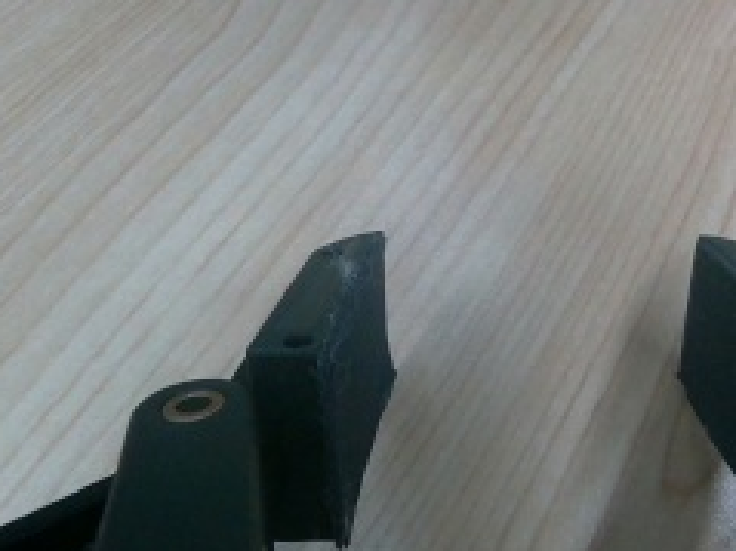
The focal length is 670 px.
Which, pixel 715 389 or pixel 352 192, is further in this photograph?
pixel 352 192

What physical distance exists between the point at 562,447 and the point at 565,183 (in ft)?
0.16

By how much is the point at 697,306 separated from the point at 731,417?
1.6cm

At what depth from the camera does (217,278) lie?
13.2cm

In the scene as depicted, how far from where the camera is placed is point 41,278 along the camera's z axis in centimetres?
14.0

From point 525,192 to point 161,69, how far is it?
8.8 centimetres

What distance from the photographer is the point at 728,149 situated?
119mm

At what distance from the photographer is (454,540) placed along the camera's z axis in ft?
0.34

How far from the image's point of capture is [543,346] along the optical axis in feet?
0.37

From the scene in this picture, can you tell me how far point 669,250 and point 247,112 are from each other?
0.09 meters

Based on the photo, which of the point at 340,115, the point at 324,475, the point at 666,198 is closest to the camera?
the point at 324,475

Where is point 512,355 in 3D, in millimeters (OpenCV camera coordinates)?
(25, 14, 112)

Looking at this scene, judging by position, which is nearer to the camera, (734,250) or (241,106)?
(734,250)

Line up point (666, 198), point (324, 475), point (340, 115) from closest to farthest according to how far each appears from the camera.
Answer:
point (324, 475) → point (666, 198) → point (340, 115)

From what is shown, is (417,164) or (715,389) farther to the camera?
(417,164)

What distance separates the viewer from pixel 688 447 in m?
0.10

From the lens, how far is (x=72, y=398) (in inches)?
5.03

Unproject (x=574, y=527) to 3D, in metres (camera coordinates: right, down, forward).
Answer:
(0.032, 0.039, 0.099)

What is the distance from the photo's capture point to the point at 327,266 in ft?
0.29

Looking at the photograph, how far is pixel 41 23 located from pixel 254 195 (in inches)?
3.08

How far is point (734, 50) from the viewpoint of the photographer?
127mm

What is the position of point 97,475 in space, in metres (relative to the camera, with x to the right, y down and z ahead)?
(-0.044, 0.033, 0.120)

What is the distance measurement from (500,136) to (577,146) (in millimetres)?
15
